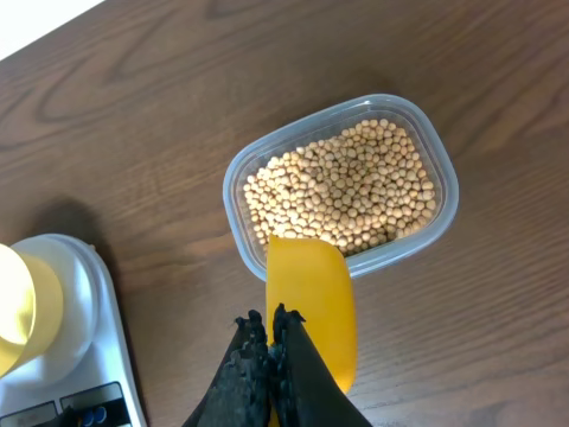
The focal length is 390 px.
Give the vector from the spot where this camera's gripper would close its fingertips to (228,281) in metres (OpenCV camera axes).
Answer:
(-0.046, 0.029, 0.261)

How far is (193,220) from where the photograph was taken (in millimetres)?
374

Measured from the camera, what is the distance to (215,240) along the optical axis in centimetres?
36.6

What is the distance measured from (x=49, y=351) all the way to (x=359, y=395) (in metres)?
0.279

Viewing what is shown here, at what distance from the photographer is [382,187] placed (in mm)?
289

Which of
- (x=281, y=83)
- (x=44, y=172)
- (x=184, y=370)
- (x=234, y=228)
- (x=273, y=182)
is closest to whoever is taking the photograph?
(x=234, y=228)

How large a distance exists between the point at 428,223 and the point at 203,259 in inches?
8.03

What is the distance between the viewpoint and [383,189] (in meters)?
0.288

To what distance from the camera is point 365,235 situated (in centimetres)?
28.0

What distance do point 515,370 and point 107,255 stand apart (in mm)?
374

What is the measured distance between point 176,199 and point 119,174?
0.249 ft

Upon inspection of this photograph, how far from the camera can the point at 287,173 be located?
30.5 centimetres

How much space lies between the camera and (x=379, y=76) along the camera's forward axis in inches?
14.30

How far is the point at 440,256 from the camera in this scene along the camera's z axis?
324mm

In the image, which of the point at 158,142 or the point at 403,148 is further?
the point at 158,142

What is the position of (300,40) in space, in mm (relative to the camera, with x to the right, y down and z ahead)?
(16, -174, 387)

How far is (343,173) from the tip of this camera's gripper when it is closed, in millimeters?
217

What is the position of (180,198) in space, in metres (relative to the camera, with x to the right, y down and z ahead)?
(-0.104, -0.015, 0.381)

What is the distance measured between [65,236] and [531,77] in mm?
453

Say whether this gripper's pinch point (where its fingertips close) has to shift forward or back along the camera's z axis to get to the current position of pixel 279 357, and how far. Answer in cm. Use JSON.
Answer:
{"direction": "back", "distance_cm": 2.2}

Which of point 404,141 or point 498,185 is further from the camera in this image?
point 498,185

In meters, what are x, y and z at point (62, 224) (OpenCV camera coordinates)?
(-0.244, 0.012, 0.405)

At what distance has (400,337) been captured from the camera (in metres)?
0.318

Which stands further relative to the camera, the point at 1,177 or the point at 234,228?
the point at 1,177

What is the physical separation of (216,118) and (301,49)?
11.0 cm

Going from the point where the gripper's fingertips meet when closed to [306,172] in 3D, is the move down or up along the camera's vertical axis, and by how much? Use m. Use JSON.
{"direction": "up", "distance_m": 0.066}

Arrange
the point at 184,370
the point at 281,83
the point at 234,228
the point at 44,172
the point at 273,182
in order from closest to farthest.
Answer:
the point at 234,228, the point at 273,182, the point at 184,370, the point at 281,83, the point at 44,172
